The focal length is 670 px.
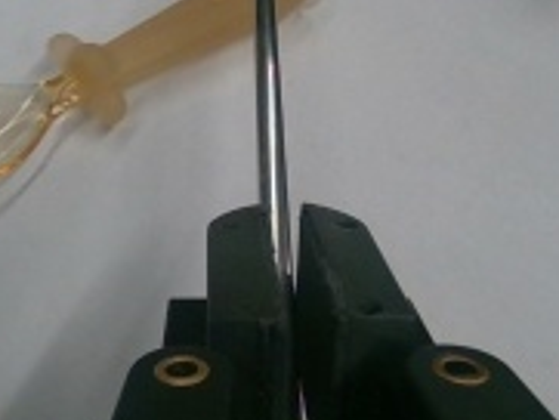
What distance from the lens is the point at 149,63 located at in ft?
0.549

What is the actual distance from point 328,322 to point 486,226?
4.28 inches

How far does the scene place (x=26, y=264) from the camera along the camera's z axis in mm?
142

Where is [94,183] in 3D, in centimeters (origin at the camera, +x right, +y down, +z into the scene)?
(-4.4, -0.6, 15.6)

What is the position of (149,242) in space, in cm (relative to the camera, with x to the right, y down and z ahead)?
(-3.0, 0.7, 15.2)

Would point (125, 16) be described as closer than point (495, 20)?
Yes

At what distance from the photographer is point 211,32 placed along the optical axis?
175 mm

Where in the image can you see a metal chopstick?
(270, 81)

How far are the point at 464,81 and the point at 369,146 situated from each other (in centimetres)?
4.3

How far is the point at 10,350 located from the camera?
13.2 centimetres

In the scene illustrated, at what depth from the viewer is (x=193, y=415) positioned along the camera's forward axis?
0.204 feet

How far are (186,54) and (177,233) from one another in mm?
51

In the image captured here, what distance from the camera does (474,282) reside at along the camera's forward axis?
16.8cm

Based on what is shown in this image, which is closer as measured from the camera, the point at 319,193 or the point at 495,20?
the point at 319,193

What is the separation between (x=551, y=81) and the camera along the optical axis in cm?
21.3

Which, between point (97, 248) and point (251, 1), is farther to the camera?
point (251, 1)

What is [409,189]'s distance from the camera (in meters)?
0.178

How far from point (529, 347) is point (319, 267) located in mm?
95
